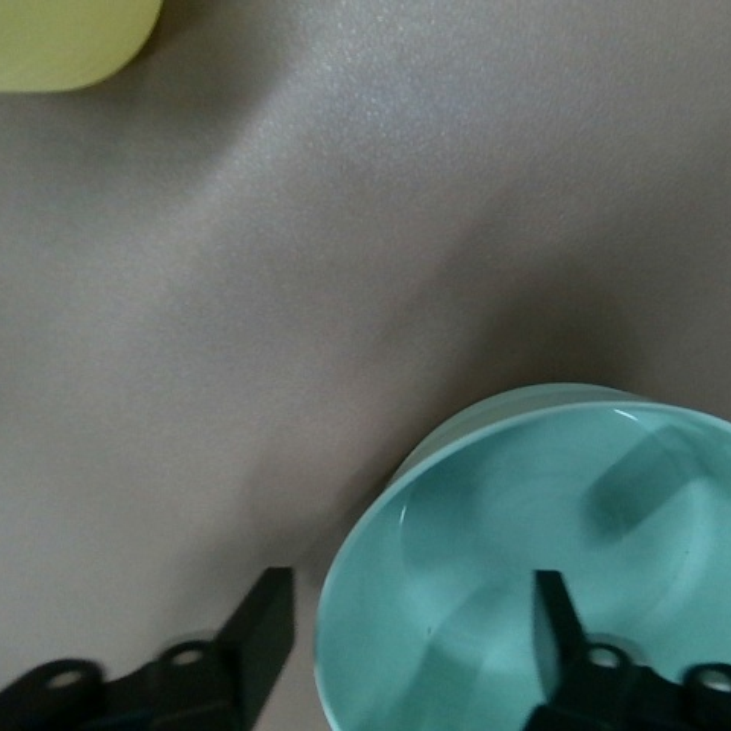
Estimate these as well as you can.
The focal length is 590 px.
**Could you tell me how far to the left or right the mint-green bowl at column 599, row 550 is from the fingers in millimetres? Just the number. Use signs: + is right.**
54

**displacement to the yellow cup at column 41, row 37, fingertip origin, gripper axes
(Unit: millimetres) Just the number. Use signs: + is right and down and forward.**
[-53, -120, -63]

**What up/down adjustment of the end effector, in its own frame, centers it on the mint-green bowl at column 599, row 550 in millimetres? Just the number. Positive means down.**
-8

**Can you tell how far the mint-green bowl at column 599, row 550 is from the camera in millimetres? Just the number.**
175

